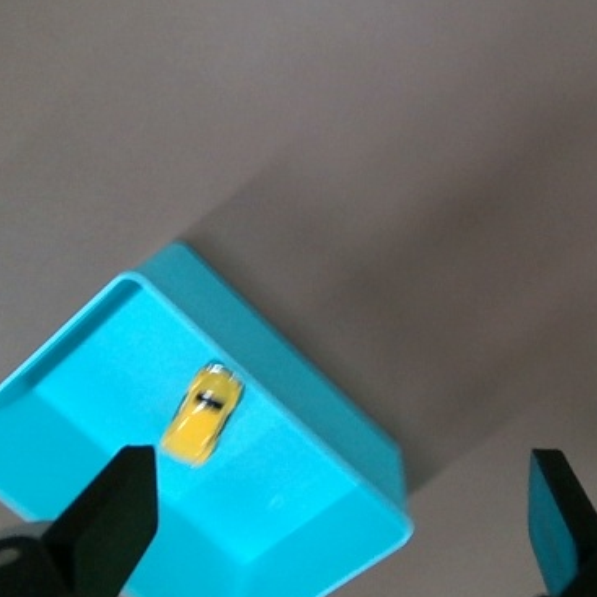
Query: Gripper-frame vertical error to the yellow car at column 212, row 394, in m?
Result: 0.131 m down
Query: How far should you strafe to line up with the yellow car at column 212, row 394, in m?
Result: 0.148 m to the left
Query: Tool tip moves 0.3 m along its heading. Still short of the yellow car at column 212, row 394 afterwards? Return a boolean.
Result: true
